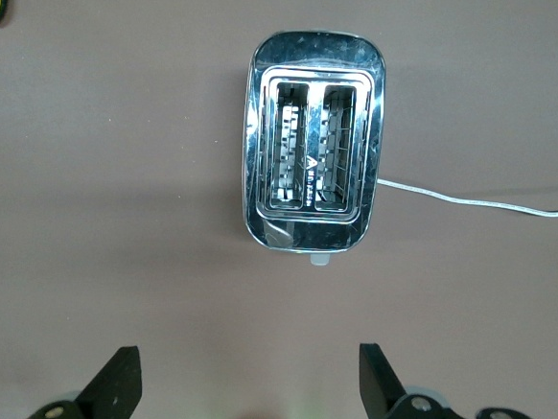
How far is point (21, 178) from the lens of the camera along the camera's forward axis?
0.605 metres

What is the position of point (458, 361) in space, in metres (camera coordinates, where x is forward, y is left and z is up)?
(0.664, -0.325, -0.276)

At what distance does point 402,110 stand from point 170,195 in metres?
0.396

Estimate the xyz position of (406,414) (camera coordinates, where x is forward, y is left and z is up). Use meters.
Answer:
(0.100, -0.035, -0.056)

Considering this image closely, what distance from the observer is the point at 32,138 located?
1.943 ft

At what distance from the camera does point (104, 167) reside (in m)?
0.602

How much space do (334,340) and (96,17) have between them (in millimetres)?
655

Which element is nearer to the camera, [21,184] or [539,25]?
[539,25]

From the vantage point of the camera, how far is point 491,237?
0.620 metres

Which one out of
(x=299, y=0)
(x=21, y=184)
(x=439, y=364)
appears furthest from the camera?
(x=439, y=364)

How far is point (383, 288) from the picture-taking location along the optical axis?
0.639 m

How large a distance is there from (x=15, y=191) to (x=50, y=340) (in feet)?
0.914

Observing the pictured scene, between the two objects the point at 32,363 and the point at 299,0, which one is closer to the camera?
the point at 299,0

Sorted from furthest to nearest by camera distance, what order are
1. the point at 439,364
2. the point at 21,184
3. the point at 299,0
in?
the point at 439,364 > the point at 21,184 > the point at 299,0

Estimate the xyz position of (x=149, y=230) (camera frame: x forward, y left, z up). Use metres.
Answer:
(0.624, 0.220, -0.036)

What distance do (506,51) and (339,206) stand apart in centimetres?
37.6

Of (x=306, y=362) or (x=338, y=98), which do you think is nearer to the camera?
(x=338, y=98)

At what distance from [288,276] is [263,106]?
324 mm

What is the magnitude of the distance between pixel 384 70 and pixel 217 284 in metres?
0.430

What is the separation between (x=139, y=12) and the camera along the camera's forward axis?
56.0cm

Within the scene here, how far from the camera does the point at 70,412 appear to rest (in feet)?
0.335

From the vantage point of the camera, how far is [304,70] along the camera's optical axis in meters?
0.402

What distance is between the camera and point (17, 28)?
1.851ft
